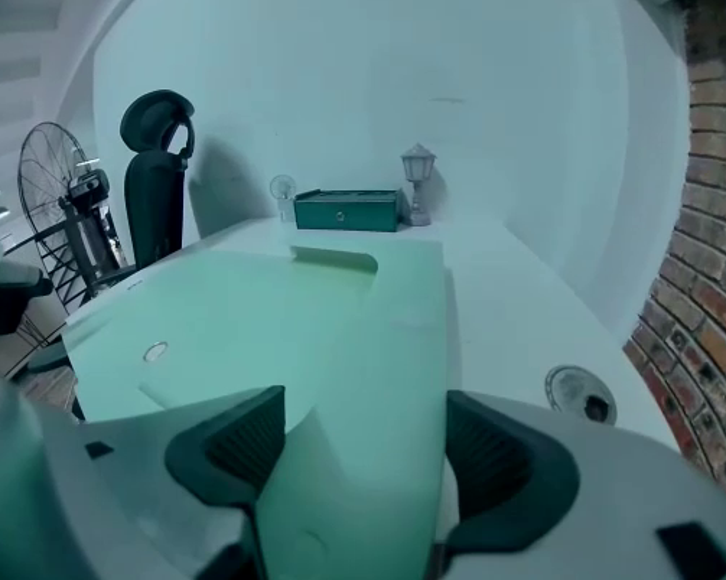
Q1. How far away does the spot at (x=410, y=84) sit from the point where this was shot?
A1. From the lens, the spot at (x=410, y=84) is about 38.6 cm away.

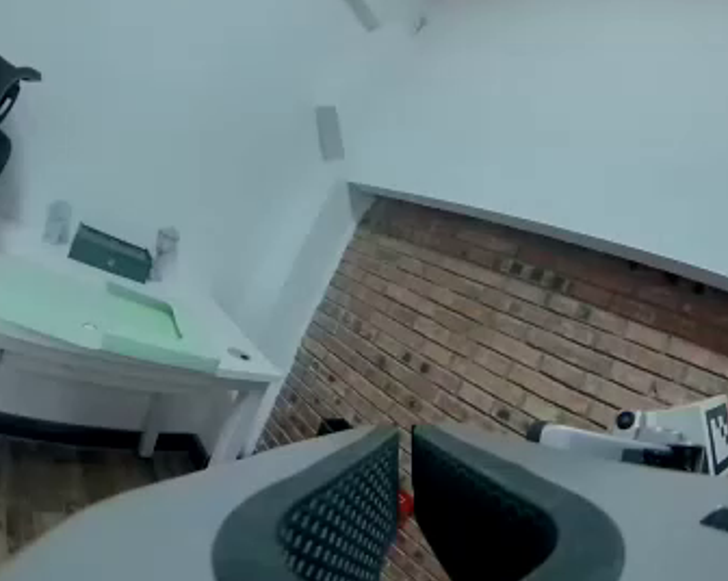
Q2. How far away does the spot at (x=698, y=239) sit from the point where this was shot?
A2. From the lens, the spot at (x=698, y=239) is about 52.2 cm away.

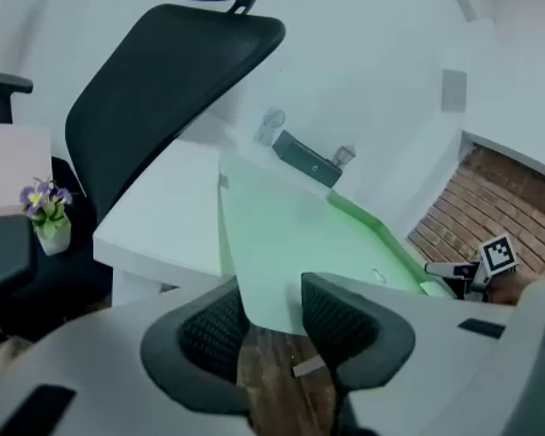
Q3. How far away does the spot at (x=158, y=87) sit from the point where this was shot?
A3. From the lens, the spot at (x=158, y=87) is about 22.5 cm away.

